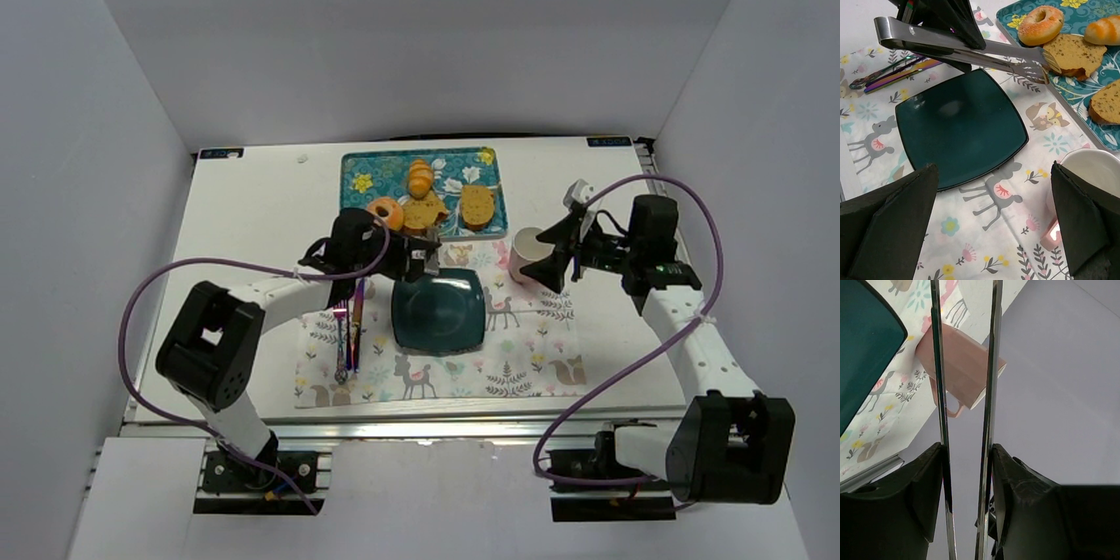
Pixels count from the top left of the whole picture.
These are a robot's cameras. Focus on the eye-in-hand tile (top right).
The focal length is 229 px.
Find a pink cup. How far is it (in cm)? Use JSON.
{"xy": [1097, 175], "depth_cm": 25.2}
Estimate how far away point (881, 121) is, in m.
0.40
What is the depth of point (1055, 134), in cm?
37.7
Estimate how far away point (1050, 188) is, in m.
0.33
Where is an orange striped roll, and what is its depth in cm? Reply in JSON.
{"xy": [1112, 28], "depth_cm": 39.6}
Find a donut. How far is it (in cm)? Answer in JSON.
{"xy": [1040, 24], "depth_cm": 40.1}
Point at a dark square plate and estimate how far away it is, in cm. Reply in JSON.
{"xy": [958, 122], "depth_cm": 37.6}
